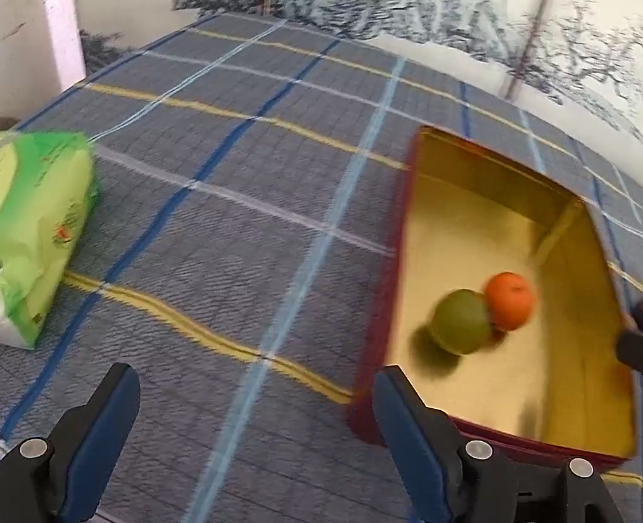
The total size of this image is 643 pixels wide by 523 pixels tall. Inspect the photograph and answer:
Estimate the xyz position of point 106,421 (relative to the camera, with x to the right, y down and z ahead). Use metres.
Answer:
(-0.049, 0.038, 0.075)

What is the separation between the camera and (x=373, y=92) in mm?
434

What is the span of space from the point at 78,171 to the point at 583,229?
0.391 metres

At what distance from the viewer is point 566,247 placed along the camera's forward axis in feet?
1.030

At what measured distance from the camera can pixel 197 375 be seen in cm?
18.2

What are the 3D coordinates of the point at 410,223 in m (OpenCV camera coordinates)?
(0.068, -0.028, 0.289)

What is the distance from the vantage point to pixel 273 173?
295 millimetres

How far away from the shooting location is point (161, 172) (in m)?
0.271

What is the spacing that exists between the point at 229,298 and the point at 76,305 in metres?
0.089

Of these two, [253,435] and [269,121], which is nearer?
[253,435]

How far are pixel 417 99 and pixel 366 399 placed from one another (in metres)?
0.399

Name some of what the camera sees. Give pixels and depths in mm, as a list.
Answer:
- green fruit [461,322]: 201 mm
- green tissue pack [0,231]: 146 mm
- orange mandarin [508,302]: 227 mm

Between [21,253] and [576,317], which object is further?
[576,317]

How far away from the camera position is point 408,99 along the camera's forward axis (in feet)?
1.456

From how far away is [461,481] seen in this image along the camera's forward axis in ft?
0.224

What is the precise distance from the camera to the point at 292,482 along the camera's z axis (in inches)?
6.24

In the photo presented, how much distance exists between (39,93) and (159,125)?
2.546 ft

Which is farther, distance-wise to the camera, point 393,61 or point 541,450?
point 393,61
